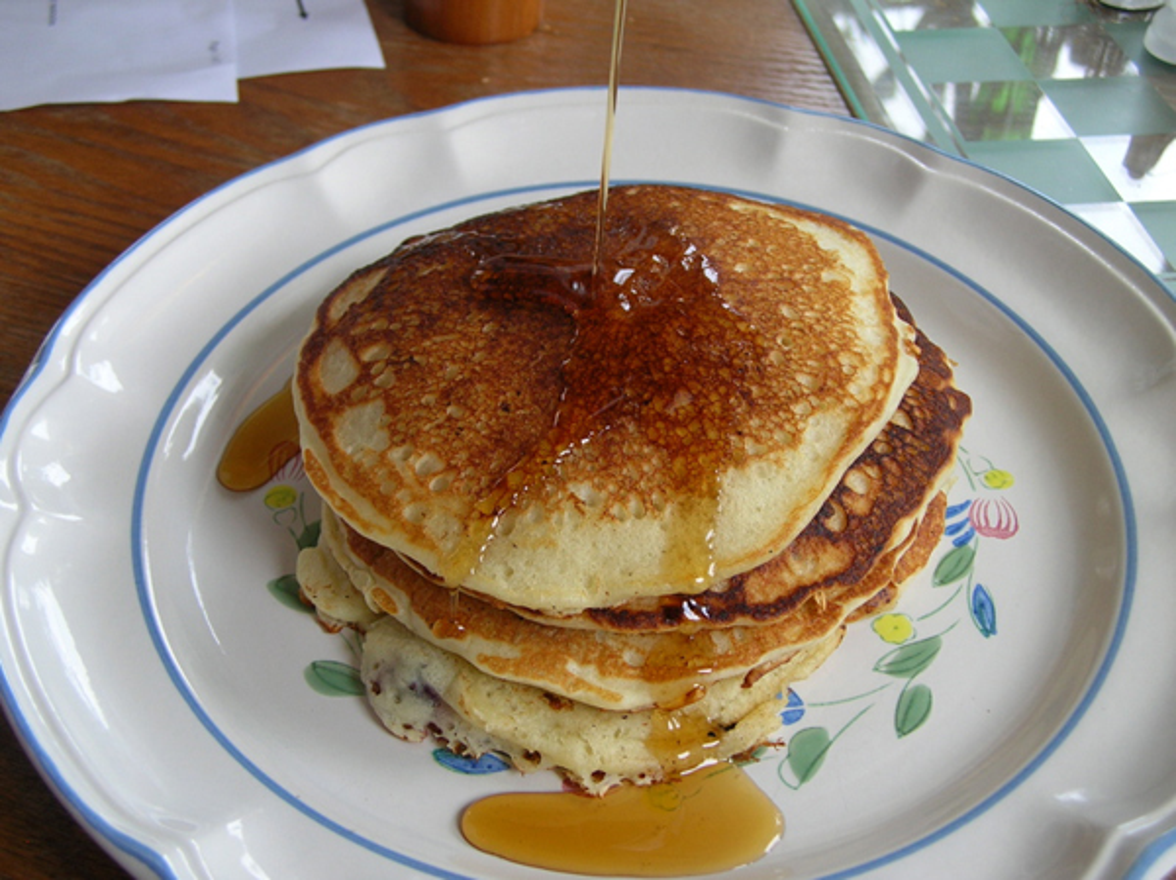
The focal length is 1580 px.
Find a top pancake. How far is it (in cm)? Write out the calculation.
Position in the image: (600, 392)
Endpoints: (306, 440), (912, 345)
Size in pixels = √((912 − 306)² + (440 − 345)²) = 613 px
Physical size ≈ 12.3 cm
Distance from the camera = focal length × physical size ÷ size in pixels = 1580 × 12.3 ÷ 613 = 31.7 cm
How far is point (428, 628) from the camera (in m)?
0.312
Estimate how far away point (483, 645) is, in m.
0.307
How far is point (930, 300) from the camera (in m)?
0.398
